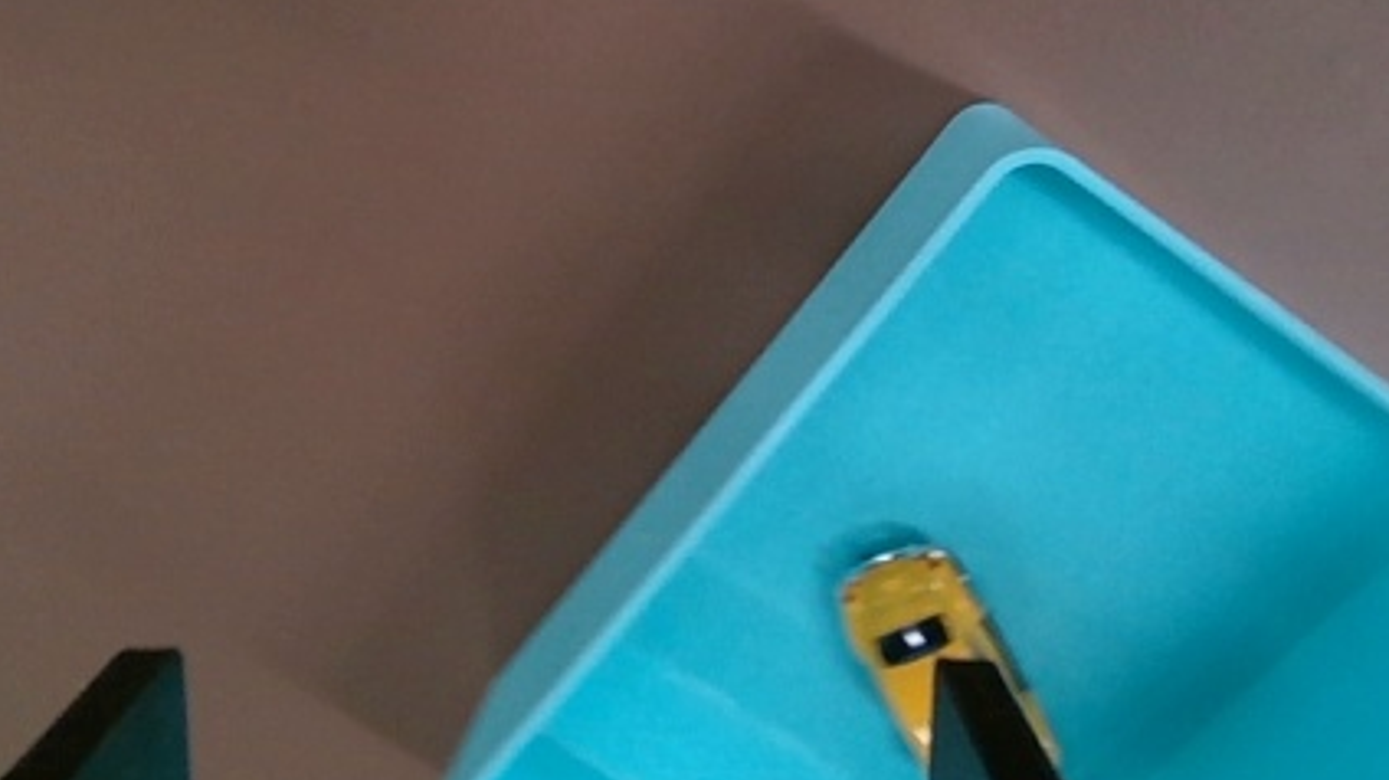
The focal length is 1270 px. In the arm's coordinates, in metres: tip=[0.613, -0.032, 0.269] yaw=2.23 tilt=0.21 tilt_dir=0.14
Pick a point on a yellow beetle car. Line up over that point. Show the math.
Yellow beetle car: at (912, 611)
Going straight down, the gripper lands at: (698, 164)
Gap right in the picture ≈ 0.075 m
Gap up in the picture ≈ -0.149 m
Picture right, in the arm's axes = (cos(yaw), sin(yaw)) = (cos(2.23), sin(2.23)) = (-0.612, 0.790)
Picture up, in the arm's axes = (-sin(yaw), cos(yaw)) = (-0.790, -0.612)
Move = gap right · picture right + gap up · picture up = 0.075 · (-0.612, 0.790) + (-0.149) · (-0.790, -0.612) = (0.072, 0.150) m
Goal = tip + move = (0.613, -0.032) + (0.072, 0.150) = (0.685, 0.118) m
Length of the move = √(0.072² + 0.150²) = 0.166 m
Lined up before the move (within 0.02 m)? 0.166 ≥ 0.02, so no
